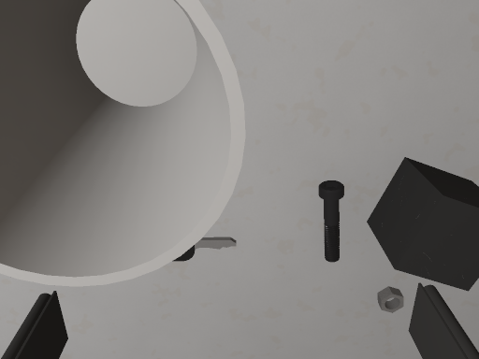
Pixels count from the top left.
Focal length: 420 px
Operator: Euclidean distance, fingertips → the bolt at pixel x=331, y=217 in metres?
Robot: 0.105
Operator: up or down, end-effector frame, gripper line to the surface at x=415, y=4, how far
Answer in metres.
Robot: up 0.076
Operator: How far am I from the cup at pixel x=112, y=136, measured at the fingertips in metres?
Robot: 0.084
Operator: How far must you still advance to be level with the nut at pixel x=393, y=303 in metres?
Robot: 0.100
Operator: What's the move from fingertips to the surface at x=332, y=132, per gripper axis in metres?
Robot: right 0.046, then up 0.019, then forward 0.099
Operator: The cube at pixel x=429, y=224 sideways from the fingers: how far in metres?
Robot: right 0.082
